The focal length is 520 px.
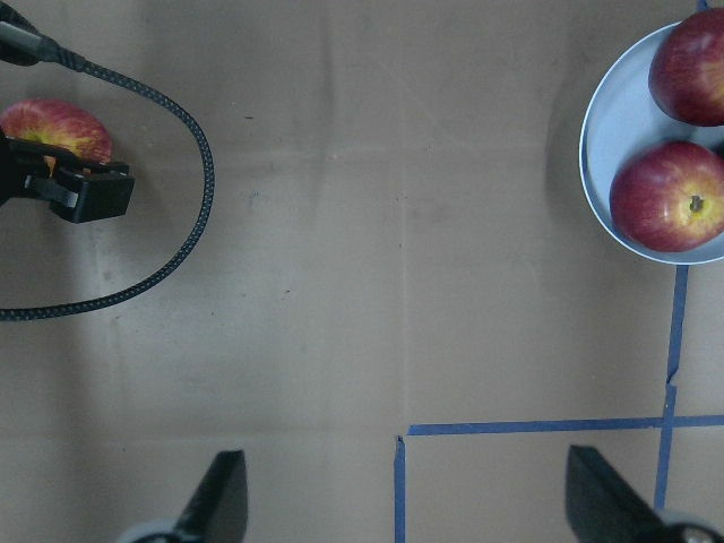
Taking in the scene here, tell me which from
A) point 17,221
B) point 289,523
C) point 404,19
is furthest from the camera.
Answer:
point 289,523

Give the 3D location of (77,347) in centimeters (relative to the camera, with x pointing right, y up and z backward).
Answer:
(-24.8, -6.8, -44.4)

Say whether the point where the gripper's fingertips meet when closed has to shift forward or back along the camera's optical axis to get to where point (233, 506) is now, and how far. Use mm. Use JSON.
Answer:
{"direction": "back", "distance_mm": 27}

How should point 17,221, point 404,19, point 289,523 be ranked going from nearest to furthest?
point 404,19 < point 17,221 < point 289,523

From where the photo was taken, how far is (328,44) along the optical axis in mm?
399

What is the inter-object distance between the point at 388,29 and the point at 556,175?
6.84 inches

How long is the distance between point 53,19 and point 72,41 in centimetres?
2.0

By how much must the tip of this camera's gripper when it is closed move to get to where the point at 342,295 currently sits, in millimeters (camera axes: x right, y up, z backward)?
(-33, 37, -277)

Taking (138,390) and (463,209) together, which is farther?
(138,390)

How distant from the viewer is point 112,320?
439 millimetres

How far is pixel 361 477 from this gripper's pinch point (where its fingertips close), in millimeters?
336

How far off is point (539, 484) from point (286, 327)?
0.27 meters

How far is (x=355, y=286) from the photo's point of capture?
0.44 m

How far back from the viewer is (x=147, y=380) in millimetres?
450

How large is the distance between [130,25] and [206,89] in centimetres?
7.2

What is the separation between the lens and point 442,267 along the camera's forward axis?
43.3 centimetres

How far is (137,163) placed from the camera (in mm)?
414

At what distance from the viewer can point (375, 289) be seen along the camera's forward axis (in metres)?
0.44

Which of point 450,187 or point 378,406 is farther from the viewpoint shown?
point 378,406

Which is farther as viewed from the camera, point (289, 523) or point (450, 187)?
point (289, 523)

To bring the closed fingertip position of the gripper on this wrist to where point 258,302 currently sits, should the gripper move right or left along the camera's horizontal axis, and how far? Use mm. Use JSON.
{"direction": "left", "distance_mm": 103}

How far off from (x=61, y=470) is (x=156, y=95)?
339mm

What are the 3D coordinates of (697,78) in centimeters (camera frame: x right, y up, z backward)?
(21.7, 12.5, -34.3)

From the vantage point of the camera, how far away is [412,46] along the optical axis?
0.40m

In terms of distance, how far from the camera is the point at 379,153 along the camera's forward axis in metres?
0.41

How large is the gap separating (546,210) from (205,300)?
291 millimetres

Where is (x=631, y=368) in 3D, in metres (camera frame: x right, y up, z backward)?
(0.227, -0.087, -0.451)
